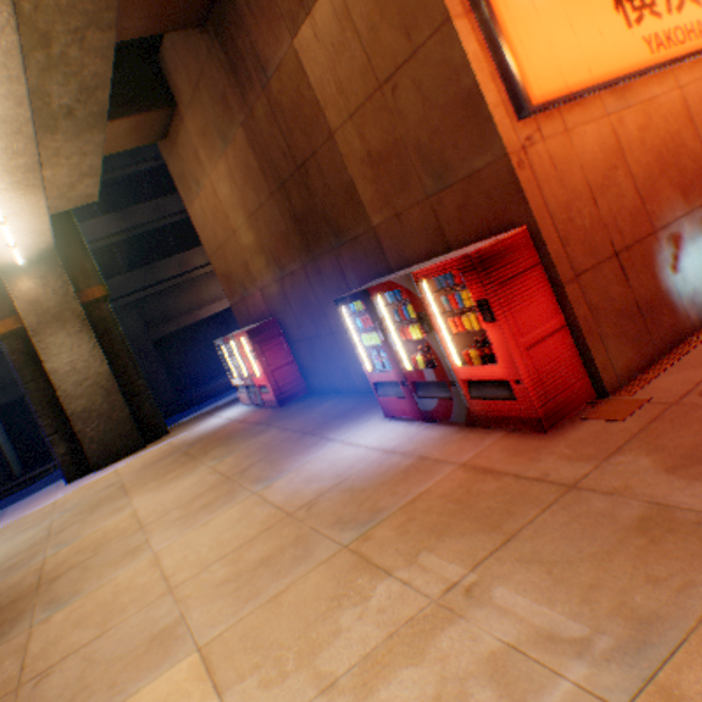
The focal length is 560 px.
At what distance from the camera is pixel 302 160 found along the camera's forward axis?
9.31 metres

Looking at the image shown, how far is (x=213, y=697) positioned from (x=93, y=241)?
86.4ft

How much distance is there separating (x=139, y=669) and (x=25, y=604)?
390 cm

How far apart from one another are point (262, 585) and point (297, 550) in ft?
1.70

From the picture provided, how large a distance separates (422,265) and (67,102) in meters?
6.72

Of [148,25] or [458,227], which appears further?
[148,25]

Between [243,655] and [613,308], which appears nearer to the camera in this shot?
[243,655]

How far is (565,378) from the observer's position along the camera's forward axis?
610 cm

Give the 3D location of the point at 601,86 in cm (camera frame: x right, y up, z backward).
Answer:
(282, 300, -615)

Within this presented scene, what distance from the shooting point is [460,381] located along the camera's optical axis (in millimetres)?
6781

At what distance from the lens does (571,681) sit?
9.90ft

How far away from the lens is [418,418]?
8046mm

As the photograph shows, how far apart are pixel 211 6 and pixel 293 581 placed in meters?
9.47

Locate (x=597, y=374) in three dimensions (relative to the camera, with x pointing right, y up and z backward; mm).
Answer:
(2636, -226, -6103)

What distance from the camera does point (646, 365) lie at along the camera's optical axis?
21.1 ft

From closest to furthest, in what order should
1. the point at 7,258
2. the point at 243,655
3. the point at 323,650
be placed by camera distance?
1. the point at 323,650
2. the point at 243,655
3. the point at 7,258

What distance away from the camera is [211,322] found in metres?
32.2

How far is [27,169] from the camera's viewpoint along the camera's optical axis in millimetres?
9416

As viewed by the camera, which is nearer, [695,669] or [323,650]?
[695,669]

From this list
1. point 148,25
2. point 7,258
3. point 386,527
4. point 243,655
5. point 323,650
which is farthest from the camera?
point 7,258

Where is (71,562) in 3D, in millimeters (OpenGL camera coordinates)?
(-4233, -3148, -8720)

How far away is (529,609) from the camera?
3626 mm

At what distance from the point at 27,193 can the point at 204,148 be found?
13.3 feet
